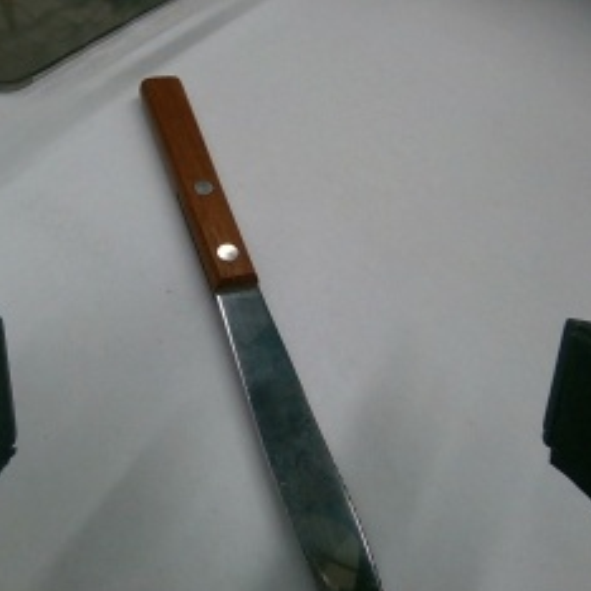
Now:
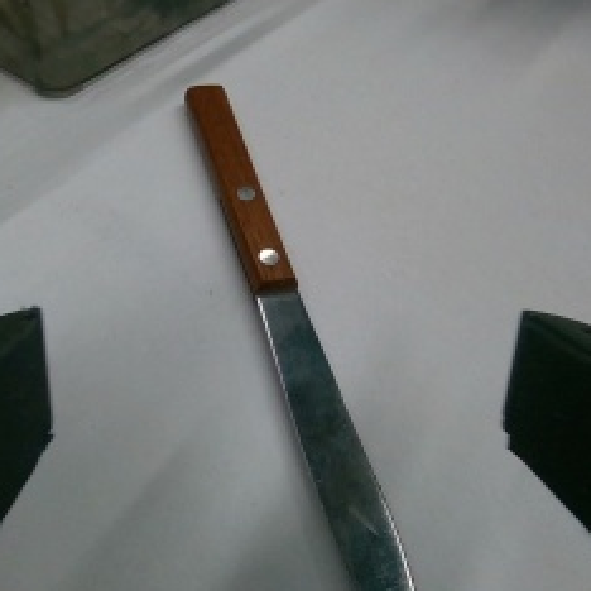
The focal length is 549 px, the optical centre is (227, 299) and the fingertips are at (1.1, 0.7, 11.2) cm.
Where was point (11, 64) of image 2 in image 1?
out of view
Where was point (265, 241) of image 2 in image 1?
[224, 237]
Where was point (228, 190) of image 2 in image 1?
[185, 185]
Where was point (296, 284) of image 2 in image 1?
[257, 280]
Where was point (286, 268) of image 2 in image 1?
[246, 264]
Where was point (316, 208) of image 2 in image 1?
[277, 201]
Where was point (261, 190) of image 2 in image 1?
[219, 184]
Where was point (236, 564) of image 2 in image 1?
[198, 575]
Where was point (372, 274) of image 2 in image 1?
[335, 268]
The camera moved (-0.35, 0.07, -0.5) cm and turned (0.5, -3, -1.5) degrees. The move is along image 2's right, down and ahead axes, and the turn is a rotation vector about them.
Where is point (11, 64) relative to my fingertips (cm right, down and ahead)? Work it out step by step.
Match in image 1: out of view, so can't triangulate
Depth ≈ 21.2 cm
Right of the camera = (x − centre x) × depth ÷ focal length = (11 − 227) × 21.2 ÷ 549 = -8.3 cm
Down from the camera = (y − centre y) × depth ÷ focal length = (64 − 299) × 21.2 ÷ 549 = -9.1 cm
From the fingertips = (right, down, depth) − fingertips = (-8.3, -9.1, 21.2) − (1.1, 0.7, 11.2) = (-9.4, -9.8, 10.0) cm
Is that point where the fingertips would close? no
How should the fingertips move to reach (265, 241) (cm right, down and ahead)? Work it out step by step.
Match in image 1: (224, 237)
Lens distortion: small
With the camera's turn undone = (224, 237) rotated by (-0.5, 3, 1.5) degrees = (254, 242)
Shift in x = 254 − 265 = -11 px
Pixels from centre = 254 − 227 = 27 px
Depth = (focal length × move right − pixels from centre × move ahead) ÷ shift = (549 × (-0.35) − 27 × (-0.5)) ÷ (-11) = (-192.15 − (-13.5)) ÷ (-11) = -178.65 ÷ (-11) = 16.2 cm
Right of the camera = (x − centre x) × depth ÷ focal length = (265 − 227) × 16.2 ÷ 549 = 1.1 cm
Down from the camera = (y − centre y) × depth ÷ focal length = (241 − 299) × 16.2 ÷ 549 = -1.7 cm
From the fingertips = (right, down, depth) − fingertips = (1.1, -1.7, 16.2) − (1.1, 0.7, 11.2) = (0.0, -2.4, 5.0) cm
Is that point where the fingertips would close? no
